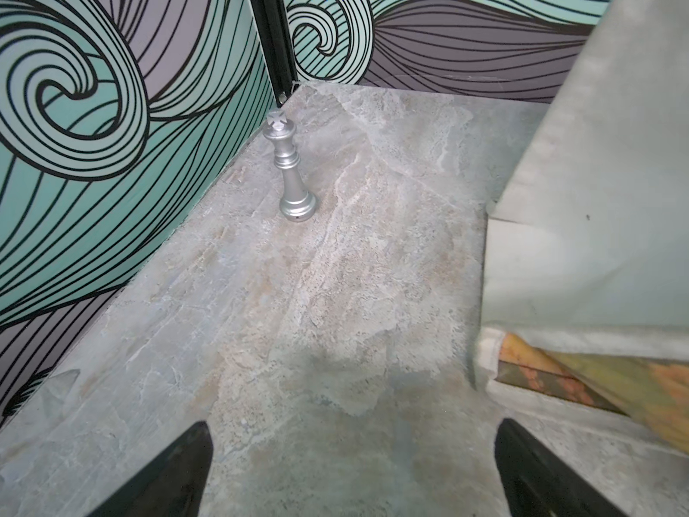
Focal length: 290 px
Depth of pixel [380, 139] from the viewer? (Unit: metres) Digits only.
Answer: 0.299
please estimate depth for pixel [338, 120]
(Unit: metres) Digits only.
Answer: 0.328
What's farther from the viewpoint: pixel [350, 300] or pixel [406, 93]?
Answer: pixel [406, 93]
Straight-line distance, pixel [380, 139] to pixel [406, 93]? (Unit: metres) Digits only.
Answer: 0.096
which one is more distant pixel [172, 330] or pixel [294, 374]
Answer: pixel [172, 330]
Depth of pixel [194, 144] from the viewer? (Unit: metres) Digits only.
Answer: 0.320
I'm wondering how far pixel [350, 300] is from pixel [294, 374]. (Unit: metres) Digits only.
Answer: 0.056
